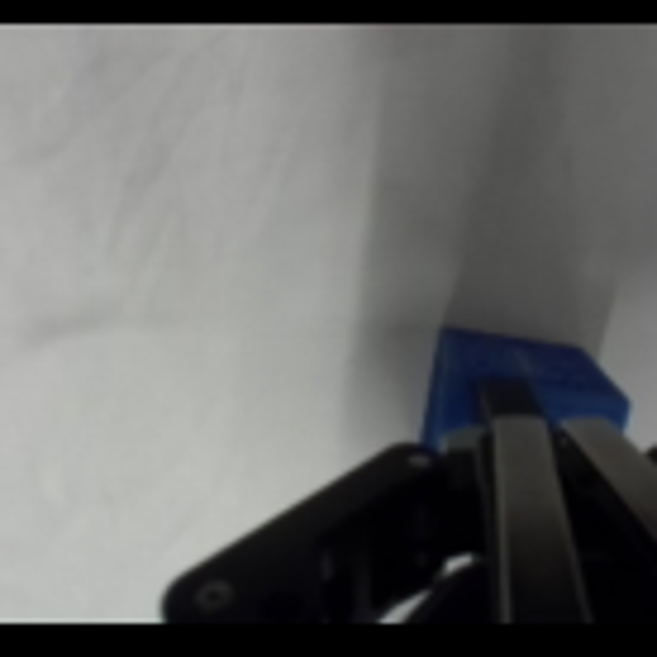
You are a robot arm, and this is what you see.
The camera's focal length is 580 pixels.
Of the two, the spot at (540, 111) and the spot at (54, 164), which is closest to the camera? The spot at (540, 111)
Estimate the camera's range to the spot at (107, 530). Around 9.7 inches
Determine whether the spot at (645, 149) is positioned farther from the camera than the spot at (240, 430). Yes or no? No
